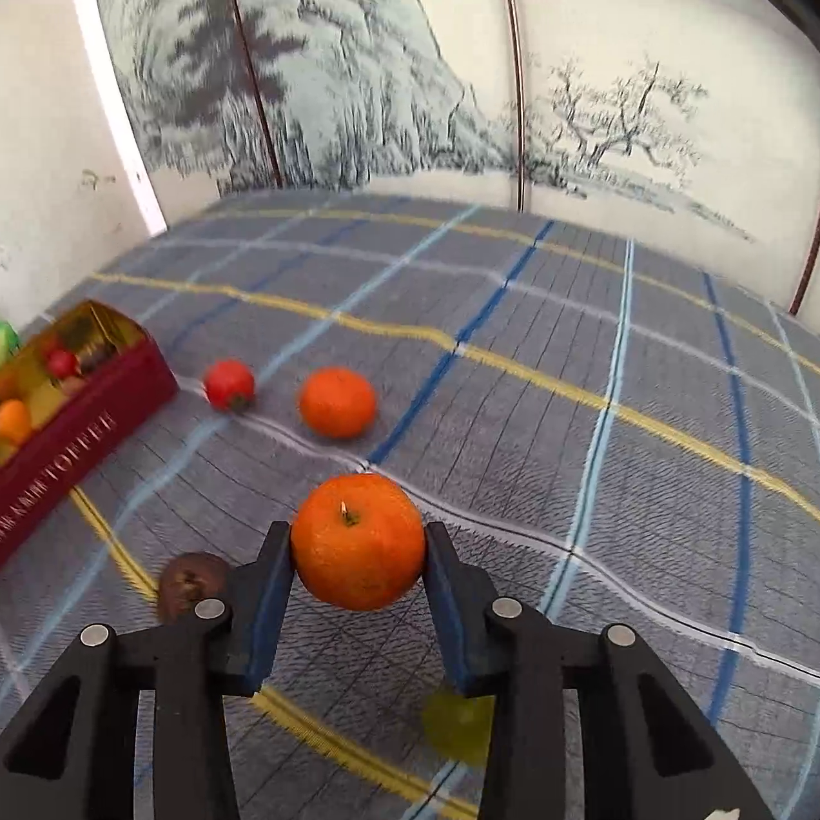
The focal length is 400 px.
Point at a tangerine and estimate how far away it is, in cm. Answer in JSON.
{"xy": [358, 550], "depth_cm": 10.1}
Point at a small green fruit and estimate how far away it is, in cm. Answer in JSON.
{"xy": [456, 728], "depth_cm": 9.4}
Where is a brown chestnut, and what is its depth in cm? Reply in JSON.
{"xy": [188, 583], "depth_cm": 14.1}
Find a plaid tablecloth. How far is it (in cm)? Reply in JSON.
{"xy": [585, 354], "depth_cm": 23.3}
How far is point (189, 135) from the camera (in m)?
0.691
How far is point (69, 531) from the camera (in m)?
0.193
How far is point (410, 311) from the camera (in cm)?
28.7
